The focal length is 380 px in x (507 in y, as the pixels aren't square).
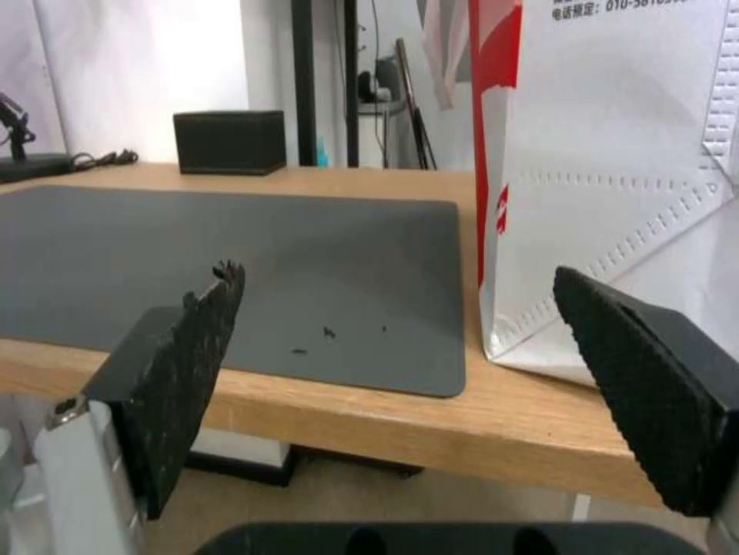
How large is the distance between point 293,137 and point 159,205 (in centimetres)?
56.6

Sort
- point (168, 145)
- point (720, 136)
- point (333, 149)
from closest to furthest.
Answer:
point (720, 136) → point (168, 145) → point (333, 149)

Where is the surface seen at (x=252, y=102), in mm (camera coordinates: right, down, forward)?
(-287, -318, 900)

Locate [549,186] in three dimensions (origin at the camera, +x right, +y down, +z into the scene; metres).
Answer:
(0.103, -0.040, 0.217)

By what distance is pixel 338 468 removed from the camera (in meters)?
1.219

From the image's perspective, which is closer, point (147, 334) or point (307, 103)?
point (147, 334)

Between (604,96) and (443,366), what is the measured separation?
15.4cm

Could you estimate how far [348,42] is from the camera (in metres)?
1.416

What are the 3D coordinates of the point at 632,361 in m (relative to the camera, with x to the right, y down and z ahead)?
(0.064, 0.015, 0.091)

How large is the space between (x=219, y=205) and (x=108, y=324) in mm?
306

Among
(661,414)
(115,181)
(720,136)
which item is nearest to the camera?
(661,414)

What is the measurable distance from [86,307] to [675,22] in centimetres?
45.3

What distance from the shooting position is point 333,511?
3.625ft

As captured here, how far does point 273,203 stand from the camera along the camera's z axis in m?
0.616

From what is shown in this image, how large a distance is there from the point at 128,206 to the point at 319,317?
46.5 cm

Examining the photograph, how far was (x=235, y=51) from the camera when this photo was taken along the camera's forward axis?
859 millimetres

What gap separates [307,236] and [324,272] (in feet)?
0.335

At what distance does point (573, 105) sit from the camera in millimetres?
201

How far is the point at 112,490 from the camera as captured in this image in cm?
6.6

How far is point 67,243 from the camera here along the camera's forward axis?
0.472 metres

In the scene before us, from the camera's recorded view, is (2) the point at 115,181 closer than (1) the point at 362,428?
No

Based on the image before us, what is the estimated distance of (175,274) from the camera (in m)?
0.398

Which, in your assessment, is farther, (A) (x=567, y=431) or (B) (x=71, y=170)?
(B) (x=71, y=170)
